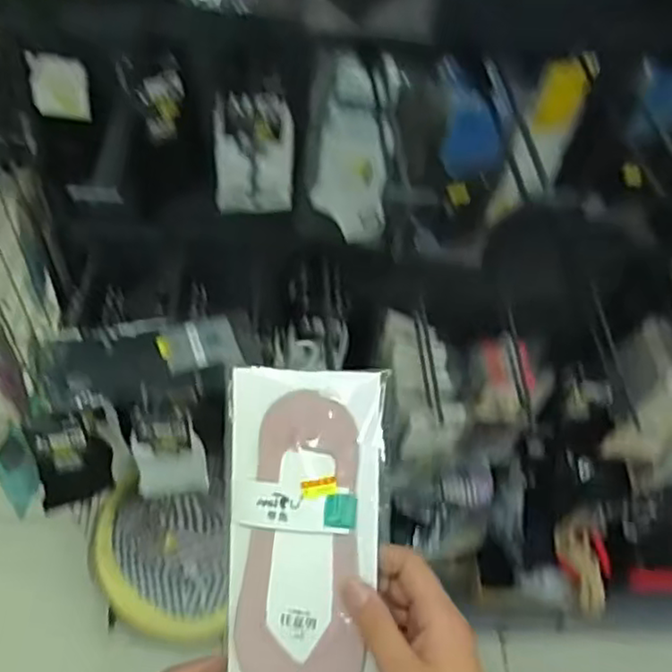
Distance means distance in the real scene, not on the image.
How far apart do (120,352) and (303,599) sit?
1.691ft

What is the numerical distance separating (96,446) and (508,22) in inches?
27.57

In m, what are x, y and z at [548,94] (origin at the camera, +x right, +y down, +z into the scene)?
(0.243, -0.283, 0.814)

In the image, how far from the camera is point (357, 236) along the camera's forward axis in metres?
0.93

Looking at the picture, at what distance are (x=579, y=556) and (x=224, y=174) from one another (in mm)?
1089

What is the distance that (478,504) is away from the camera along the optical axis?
131.3cm

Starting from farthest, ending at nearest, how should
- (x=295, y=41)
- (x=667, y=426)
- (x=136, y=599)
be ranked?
(x=136, y=599), (x=667, y=426), (x=295, y=41)

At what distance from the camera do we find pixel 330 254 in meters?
0.97

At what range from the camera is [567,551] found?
1458mm

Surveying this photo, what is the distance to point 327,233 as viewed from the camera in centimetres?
94.1

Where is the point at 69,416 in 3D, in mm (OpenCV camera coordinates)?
(-324, 98, 777)

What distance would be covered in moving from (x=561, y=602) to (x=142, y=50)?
4.026 feet

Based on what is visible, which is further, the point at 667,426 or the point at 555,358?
the point at 667,426

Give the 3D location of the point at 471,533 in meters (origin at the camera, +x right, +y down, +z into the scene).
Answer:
(0.269, 0.410, 1.419)

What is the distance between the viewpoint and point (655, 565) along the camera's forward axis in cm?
161.0

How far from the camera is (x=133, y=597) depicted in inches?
52.33

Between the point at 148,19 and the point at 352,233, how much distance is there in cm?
36.9

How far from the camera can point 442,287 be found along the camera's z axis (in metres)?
0.97

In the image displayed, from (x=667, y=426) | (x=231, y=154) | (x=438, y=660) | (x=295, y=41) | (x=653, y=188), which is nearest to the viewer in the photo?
(x=438, y=660)

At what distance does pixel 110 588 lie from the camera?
1.34m

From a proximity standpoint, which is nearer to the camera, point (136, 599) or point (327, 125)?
point (327, 125)

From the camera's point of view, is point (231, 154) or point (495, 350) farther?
point (495, 350)

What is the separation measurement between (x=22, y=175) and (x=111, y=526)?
2.483 feet
